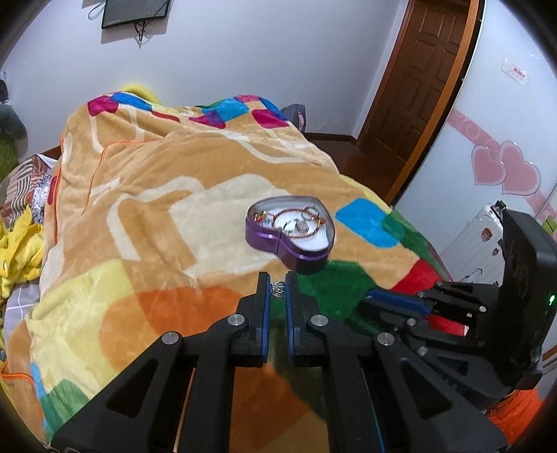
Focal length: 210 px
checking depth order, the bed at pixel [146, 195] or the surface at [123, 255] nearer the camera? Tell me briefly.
Closer: the surface at [123, 255]
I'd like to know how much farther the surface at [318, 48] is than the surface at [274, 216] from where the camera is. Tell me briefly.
Estimated 0.957 m.
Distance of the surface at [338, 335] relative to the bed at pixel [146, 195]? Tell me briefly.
0.276 m or so.
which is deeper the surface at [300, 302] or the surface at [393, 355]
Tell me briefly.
The surface at [300, 302], I'd say.
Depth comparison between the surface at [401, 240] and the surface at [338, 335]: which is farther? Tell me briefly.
The surface at [401, 240], by depth.
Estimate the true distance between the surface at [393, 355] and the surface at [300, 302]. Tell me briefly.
~0.048 m
